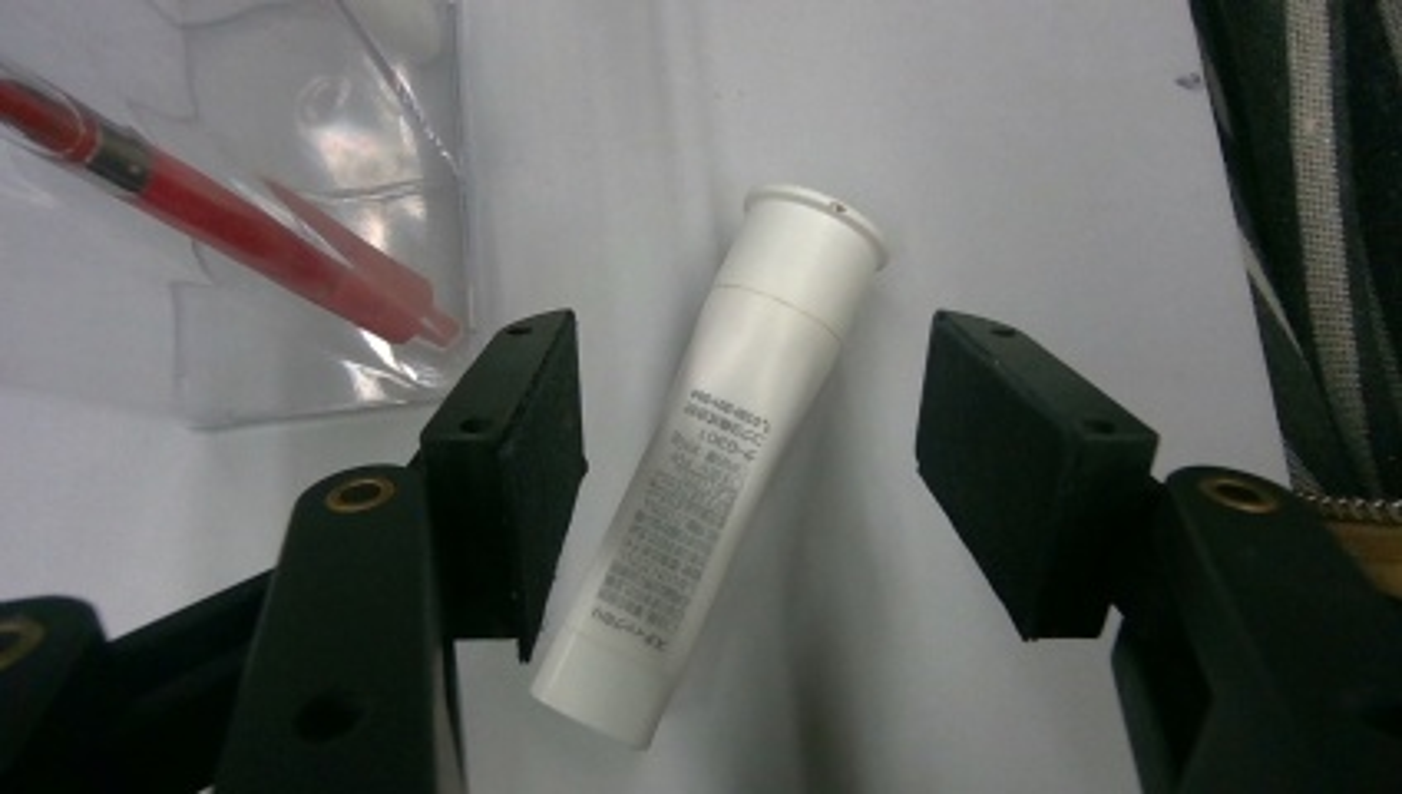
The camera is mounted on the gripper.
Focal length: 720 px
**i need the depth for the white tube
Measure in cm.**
11.1

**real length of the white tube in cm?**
8.9

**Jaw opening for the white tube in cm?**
1.9

